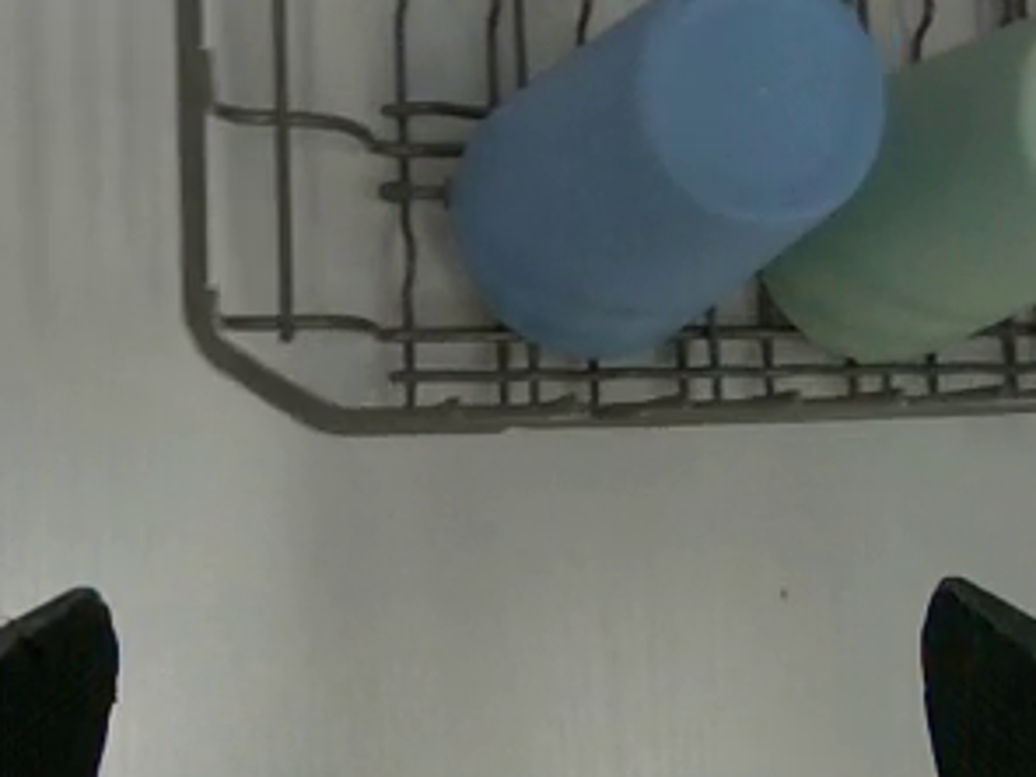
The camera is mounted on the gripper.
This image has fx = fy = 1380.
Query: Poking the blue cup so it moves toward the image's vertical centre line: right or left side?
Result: right
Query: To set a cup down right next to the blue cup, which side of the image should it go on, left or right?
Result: right
